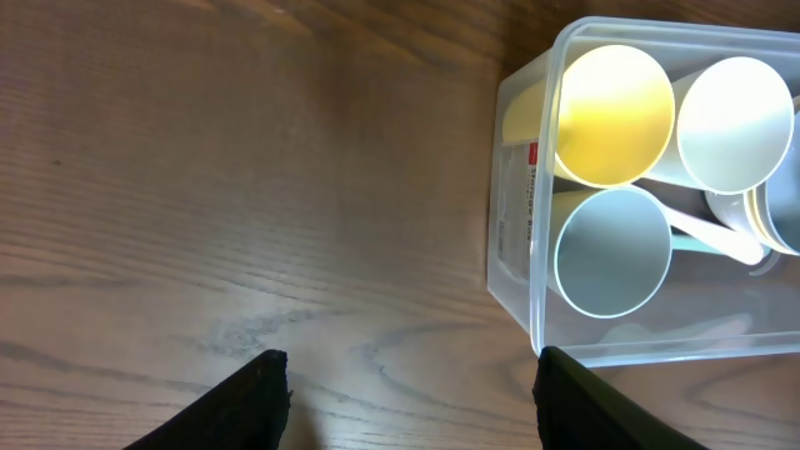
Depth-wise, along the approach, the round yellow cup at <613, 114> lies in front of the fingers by 8 inches.
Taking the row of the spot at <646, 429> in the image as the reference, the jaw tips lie above it.
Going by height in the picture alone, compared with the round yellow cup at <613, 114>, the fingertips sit lower.
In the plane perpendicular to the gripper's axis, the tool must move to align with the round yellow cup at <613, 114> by 5 inches to the right and 1 inch up.
